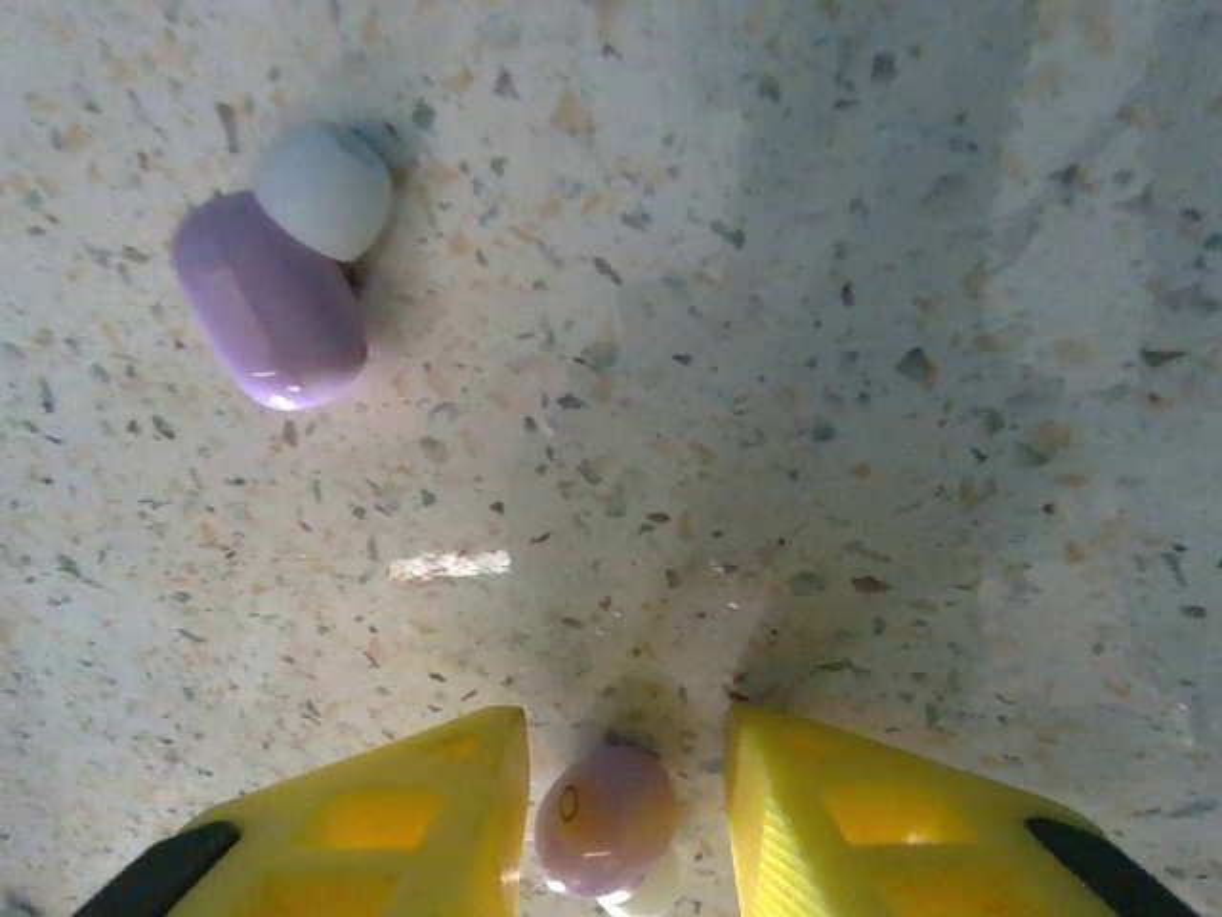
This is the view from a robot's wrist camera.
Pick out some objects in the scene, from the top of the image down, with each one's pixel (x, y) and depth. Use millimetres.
1. purple and white plastic object: [285, 319]; 69 mm
2. purple and white plastic object: [606, 826]; 84 mm

